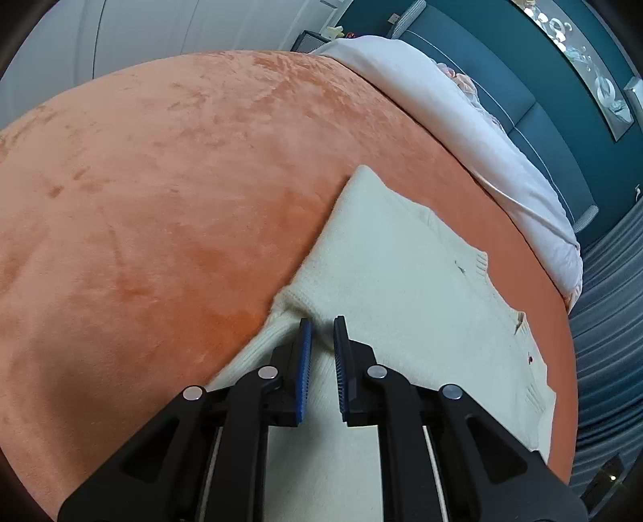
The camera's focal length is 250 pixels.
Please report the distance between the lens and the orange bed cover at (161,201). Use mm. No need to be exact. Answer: 132
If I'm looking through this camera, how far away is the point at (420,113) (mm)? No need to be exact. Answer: 641
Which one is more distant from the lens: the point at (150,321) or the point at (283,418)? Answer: point at (150,321)
